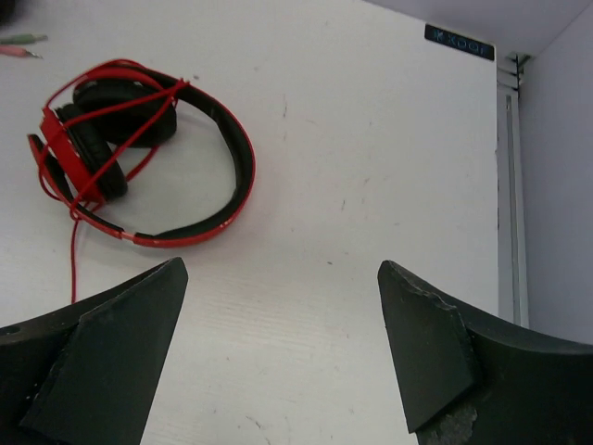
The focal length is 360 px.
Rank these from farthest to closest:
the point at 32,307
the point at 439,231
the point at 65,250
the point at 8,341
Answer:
the point at 439,231, the point at 65,250, the point at 32,307, the point at 8,341

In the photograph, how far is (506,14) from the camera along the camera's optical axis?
1.658 feet

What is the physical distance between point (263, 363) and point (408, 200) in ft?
0.783

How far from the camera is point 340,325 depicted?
1.166ft

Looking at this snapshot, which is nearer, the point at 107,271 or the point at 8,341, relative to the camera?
the point at 8,341

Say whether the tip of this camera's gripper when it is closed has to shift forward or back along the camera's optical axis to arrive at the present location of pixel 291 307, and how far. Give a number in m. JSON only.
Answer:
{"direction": "forward", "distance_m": 0.204}

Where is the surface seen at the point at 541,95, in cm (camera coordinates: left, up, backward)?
(-35.0, 19.0, -51.2)

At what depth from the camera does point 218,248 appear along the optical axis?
1.186 feet

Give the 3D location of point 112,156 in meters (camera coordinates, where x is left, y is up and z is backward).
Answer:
(0.153, 0.059, -0.298)

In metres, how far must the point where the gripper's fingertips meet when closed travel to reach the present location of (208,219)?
0.211

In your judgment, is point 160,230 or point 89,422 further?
point 160,230

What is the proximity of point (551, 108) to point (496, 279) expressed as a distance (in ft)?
0.875

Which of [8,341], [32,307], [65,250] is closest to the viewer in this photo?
[8,341]

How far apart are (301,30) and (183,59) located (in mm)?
162

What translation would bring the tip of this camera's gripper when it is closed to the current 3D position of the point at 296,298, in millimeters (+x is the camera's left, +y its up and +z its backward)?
(-6, -53, -208)

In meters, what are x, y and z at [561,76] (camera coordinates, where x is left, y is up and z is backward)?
(-0.358, 0.205, -0.485)

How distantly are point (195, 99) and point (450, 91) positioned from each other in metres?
0.340

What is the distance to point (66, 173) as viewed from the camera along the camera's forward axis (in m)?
0.300

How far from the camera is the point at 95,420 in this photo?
0.086 meters

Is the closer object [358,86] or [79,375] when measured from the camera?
[79,375]

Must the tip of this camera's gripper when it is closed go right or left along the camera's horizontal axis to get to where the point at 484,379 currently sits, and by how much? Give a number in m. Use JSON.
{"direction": "right", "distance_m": 0.042}

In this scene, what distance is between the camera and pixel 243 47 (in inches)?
17.88

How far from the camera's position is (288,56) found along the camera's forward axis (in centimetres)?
46.2

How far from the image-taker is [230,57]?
446mm

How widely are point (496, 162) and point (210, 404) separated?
1.416ft

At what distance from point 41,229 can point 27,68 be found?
0.193 m

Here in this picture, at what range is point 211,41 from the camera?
44.9 cm
